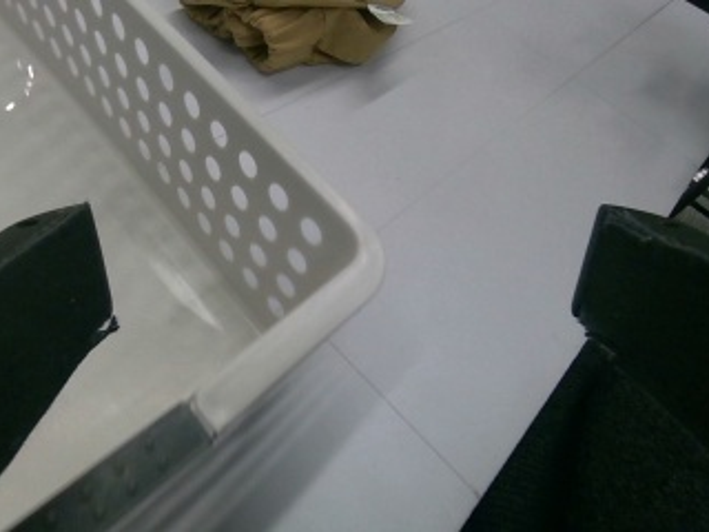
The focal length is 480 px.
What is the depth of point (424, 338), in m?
0.215
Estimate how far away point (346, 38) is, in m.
0.283
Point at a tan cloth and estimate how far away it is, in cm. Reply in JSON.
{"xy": [286, 32], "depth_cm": 25.7}
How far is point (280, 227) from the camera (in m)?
0.154
